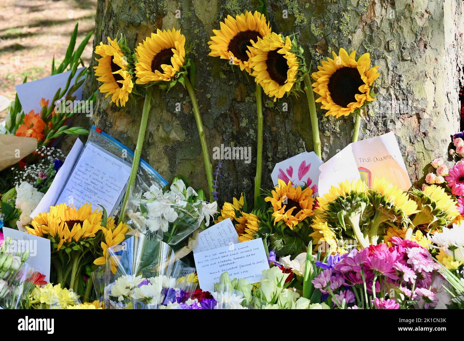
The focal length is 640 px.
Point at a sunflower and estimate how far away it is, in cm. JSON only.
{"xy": [66, 224], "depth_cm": 133.7}
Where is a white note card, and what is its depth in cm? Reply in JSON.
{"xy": [96, 180], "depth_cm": 150.8}
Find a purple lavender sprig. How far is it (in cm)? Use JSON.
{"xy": [216, 180], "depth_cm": 147.9}
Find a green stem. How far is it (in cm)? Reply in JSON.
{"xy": [137, 152], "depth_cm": 147.1}
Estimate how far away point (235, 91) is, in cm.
146.7
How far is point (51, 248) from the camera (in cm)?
132.5
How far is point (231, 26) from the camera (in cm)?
138.3
